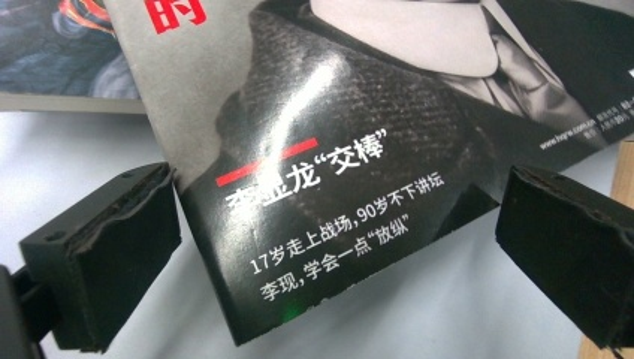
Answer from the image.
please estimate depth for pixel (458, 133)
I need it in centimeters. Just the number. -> 9.9
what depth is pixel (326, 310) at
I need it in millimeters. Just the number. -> 109
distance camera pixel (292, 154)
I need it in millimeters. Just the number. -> 89
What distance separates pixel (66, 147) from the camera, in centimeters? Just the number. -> 12.0
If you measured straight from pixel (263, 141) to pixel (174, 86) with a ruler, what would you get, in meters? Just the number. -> 0.032
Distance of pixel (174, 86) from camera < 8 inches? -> yes
